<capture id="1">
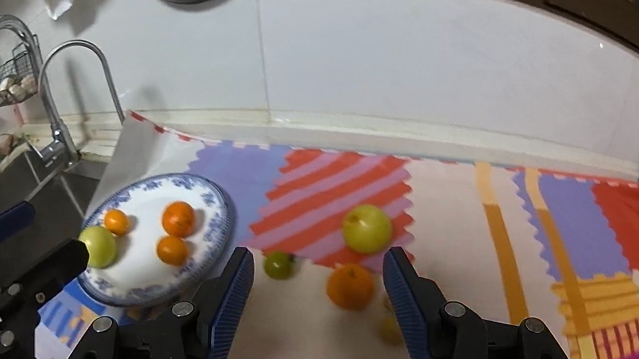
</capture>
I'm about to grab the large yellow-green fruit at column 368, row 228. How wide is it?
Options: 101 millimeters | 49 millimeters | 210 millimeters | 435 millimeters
49 millimeters
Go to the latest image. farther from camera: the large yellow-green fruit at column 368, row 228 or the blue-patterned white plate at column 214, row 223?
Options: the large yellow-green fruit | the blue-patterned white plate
the blue-patterned white plate
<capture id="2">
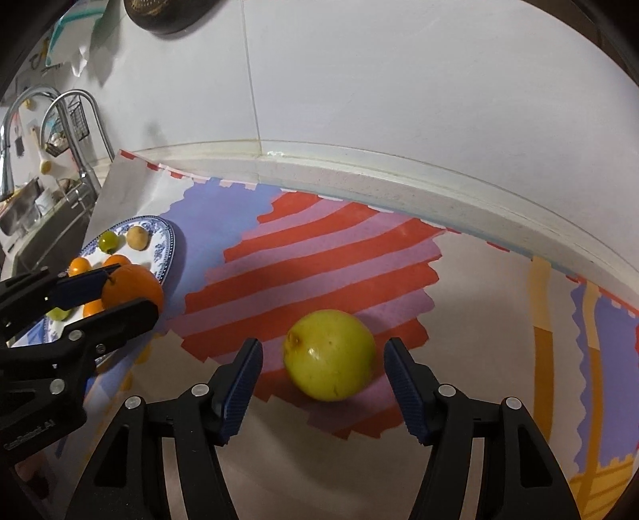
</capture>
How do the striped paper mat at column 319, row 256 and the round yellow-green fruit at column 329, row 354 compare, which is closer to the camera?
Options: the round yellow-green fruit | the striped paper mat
the round yellow-green fruit
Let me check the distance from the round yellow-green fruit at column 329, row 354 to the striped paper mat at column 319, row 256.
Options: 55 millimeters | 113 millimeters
113 millimeters
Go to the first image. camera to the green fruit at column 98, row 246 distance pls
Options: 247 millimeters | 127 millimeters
247 millimeters
